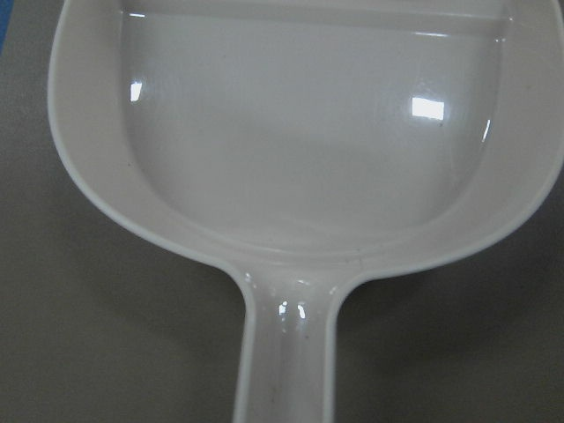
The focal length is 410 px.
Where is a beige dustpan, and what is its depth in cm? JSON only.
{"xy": [317, 159], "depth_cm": 20.9}
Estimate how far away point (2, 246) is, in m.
0.205
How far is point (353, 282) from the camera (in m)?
0.177
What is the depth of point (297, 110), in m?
0.214
